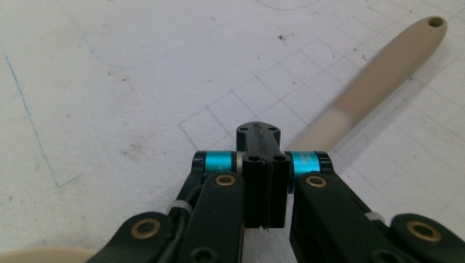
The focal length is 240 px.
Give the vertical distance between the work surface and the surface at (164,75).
about 0.0 cm
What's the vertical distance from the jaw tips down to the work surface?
about 1.7 cm
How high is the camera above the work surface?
about 12.0 cm
